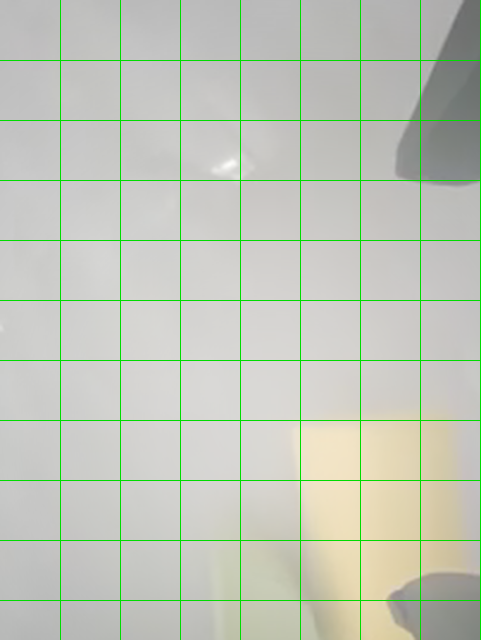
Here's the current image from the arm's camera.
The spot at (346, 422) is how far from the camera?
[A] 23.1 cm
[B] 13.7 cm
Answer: B
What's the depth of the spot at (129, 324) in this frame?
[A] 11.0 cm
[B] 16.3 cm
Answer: B
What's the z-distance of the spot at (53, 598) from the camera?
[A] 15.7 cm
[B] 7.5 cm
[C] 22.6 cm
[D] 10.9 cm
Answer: A
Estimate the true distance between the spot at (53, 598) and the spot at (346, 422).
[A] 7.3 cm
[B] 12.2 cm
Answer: A
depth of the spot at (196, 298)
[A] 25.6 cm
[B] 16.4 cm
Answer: B
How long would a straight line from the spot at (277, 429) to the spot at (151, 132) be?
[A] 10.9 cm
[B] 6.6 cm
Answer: B
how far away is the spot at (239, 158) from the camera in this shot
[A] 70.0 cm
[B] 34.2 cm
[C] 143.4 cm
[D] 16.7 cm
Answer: D
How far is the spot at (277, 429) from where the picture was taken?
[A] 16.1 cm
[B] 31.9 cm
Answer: A
